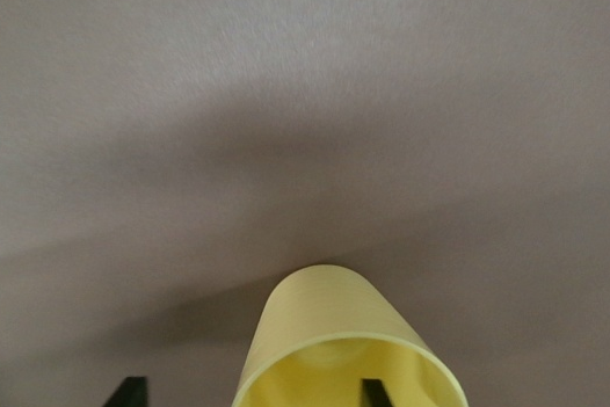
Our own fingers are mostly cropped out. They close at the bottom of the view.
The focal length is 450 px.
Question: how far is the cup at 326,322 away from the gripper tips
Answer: Around 47 millimetres.

